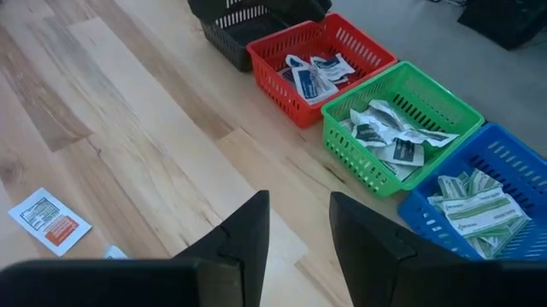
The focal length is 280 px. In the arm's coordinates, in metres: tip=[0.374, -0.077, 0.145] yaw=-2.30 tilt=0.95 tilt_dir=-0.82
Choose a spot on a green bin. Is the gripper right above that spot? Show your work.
Green bin: pixel (438, 112)
Spot straight below the gripper: (264, 275)
Offset right in the image ≈ 0.203 m
Offset up in the image ≈ 0.180 m
Image right, in the arm's axes = (cos(yaw), sin(yaw)) = (cos(-2.30), sin(-2.30)) = (-0.666, -0.746)
Image up, in the arm's axes = (-sin(yaw), cos(yaw)) = (0.746, -0.666)
Move = offset right · image right + offset up · image up = 0.203 · (-0.666, -0.746) + 0.180 · (0.746, -0.666) = (-0.001, -0.271) m
Target = tip + move = (0.374, -0.077) + (-0.001, -0.271) = (0.373, -0.348) m
Distance to move = √((-0.001)² + (-0.271)²) = 0.271 m
Lined up (within 0.02 m)? 0.271 ≥ 0.02, so no
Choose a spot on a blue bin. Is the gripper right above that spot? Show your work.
Blue bin: pixel (492, 152)
Spot straight below the gripper: (264, 275)
Offset right in the image ≈ 0.251 m
Offset up in the image ≈ 0.126 m
Image right, in the arm's axes = (cos(yaw), sin(yaw)) = (cos(-2.30), sin(-2.30)) = (-0.666, -0.746)
Image up, in the arm's axes = (-sin(yaw), cos(yaw)) = (0.746, -0.666)
Move = offset right · image right + offset up · image up = 0.251 · (-0.666, -0.746) + 0.126 · (0.746, -0.666) = (-0.073, -0.271) m
Target = tip + move = (0.374, -0.077) + (-0.073, -0.271) = (0.301, -0.348) m
Distance to move = √((-0.073)² + (-0.271)²) = 0.281 m
Lined up (within 0.02 m)? 0.281 ≥ 0.02, so no
